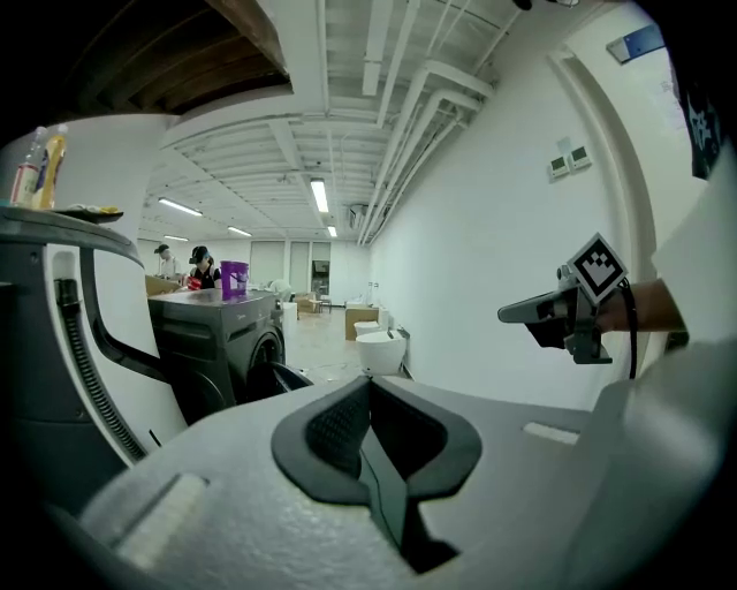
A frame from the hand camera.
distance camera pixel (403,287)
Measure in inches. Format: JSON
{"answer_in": 97.0}
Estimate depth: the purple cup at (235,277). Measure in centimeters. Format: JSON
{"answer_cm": 81.2}
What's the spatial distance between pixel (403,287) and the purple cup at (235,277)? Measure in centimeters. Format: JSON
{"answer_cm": 206.2}
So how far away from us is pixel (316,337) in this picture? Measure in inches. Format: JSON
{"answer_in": 134.6}
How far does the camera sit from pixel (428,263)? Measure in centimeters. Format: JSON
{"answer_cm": 174.7}
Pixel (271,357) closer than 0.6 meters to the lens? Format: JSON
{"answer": false}
